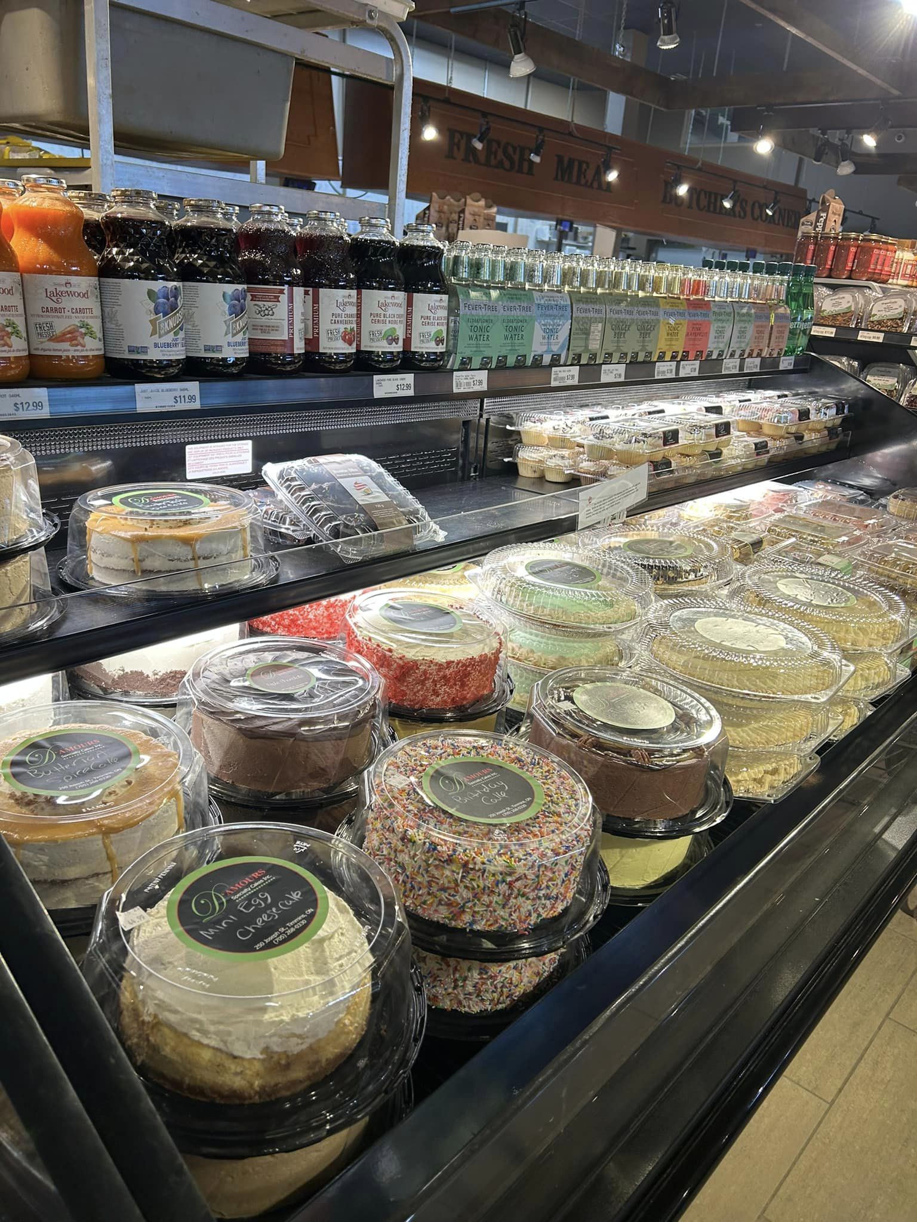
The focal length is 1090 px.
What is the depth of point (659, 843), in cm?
114.0
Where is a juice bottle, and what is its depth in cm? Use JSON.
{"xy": [58, 281], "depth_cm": 102.7}
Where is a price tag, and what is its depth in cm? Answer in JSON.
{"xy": [612, 497], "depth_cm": 152.7}
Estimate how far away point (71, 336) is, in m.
1.052
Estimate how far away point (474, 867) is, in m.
0.928
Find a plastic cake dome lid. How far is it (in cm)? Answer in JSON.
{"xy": [482, 793], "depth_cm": 100.9}
